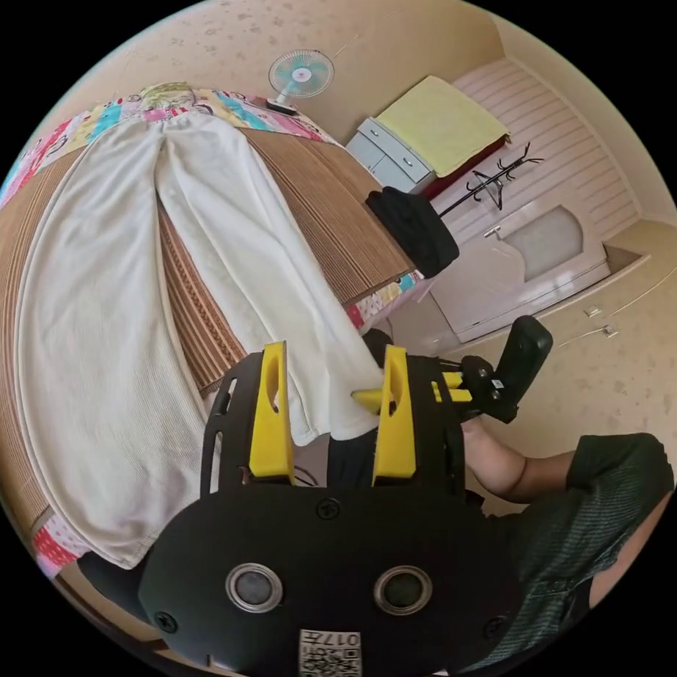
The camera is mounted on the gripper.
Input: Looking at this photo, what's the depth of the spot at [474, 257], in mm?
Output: Close to 2013 millimetres.
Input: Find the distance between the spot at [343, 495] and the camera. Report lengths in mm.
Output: It's about 47 millimetres away.
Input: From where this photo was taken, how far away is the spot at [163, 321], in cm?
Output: It's about 20.6 centimetres away.
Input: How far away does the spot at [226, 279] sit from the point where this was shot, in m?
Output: Depth: 0.274 metres.
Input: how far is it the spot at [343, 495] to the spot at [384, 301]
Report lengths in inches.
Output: approx 20.8 inches
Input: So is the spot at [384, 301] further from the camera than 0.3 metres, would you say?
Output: yes
